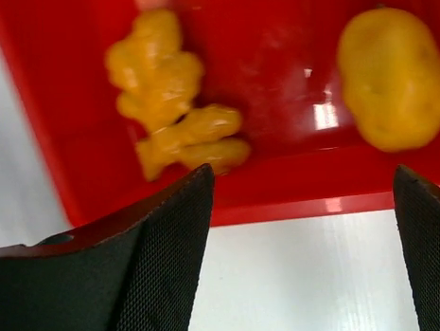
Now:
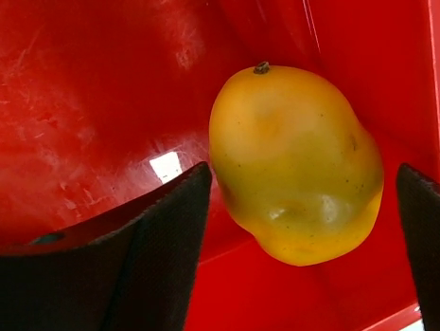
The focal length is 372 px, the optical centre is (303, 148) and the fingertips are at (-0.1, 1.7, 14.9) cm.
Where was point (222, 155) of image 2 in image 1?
[342, 56]
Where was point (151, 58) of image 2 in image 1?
[326, 4]
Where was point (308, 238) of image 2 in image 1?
[384, 115]
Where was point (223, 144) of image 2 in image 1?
[343, 50]
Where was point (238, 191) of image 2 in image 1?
[346, 77]
